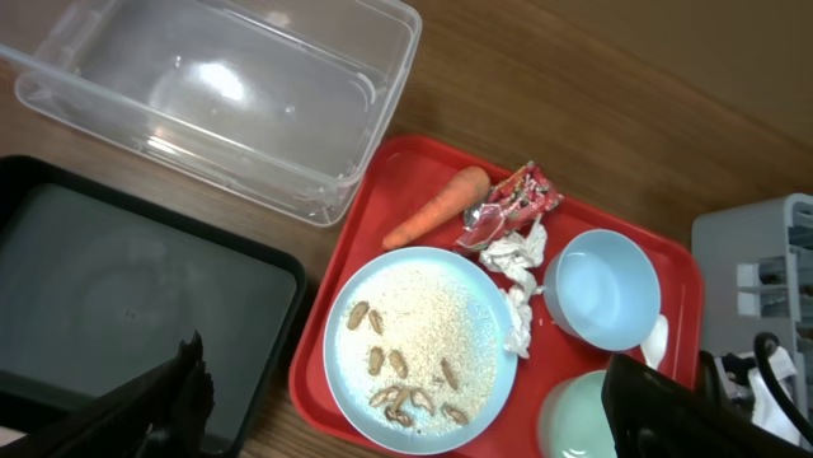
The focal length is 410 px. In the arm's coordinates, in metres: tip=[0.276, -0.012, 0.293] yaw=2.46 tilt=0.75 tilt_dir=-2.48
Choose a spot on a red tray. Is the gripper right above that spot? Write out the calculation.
Red tray: pixel (413, 166)
Going straight down, the gripper lands at: (336, 352)
Offset right in the image ≈ 0.071 m
Offset up in the image ≈ 0.193 m
Image right, in the arm's axes = (cos(yaw), sin(yaw)) = (cos(2.46), sin(2.46)) = (-0.777, 0.630)
Image up, in the arm's axes = (-sin(yaw), cos(yaw)) = (-0.630, -0.777)
Move = offset right · image right + offset up · image up = 0.071 · (-0.777, 0.630) + 0.193 · (-0.630, -0.777) = (-0.177, -0.105) m
Target = tip + move = (0.276, -0.012) + (-0.177, -0.105) = (0.099, -0.117) m
Distance to move = √((-0.177)² + (-0.105)²) = 0.206 m
Lined up (within 0.02 m)? 0.206 ≥ 0.02, so no
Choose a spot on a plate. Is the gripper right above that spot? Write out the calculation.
Plate: pixel (396, 438)
Going straight down, the gripper lands at: (336, 352)
Offset right in the image ≈ 0.057 m
Offset up in the image ≈ -0.073 m
Image right, in the arm's axes = (cos(yaw), sin(yaw)) = (cos(2.46), sin(2.46)) = (-0.777, 0.630)
Image up, in the arm's axes = (-sin(yaw), cos(yaw)) = (-0.630, -0.777)
Move = offset right · image right + offset up · image up = 0.057 · (-0.777, 0.630) + (-0.073) · (-0.630, -0.777) = (0.002, 0.093) m
Target = tip + move = (0.276, -0.012) + (0.002, 0.093) = (0.278, 0.081) m
Distance to move = √(0.002² + 0.093²) = 0.093 m
Lined up (within 0.02 m)? 0.093 ≥ 0.02, so no
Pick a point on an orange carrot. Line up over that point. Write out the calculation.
Orange carrot: pixel (466, 188)
Going straight down, the gripper lands at: (336, 352)
Offset right in the image ≈ 0.119 m
Offset up in the image ≈ 0.158 m
Image right, in the arm's axes = (cos(yaw), sin(yaw)) = (cos(2.46), sin(2.46)) = (-0.777, 0.630)
Image up, in the arm's axes = (-sin(yaw), cos(yaw)) = (-0.630, -0.777)
Move = offset right · image right + offset up · image up = 0.119 · (-0.777, 0.630) + 0.158 · (-0.630, -0.777) = (-0.192, -0.048) m
Target = tip + move = (0.276, -0.012) + (-0.192, -0.048) = (0.084, -0.060) m
Distance to move = √((-0.192)² + (-0.048)²) = 0.198 m
Lined up before the move (within 0.02 m)? 0.198 ≥ 0.02, so no
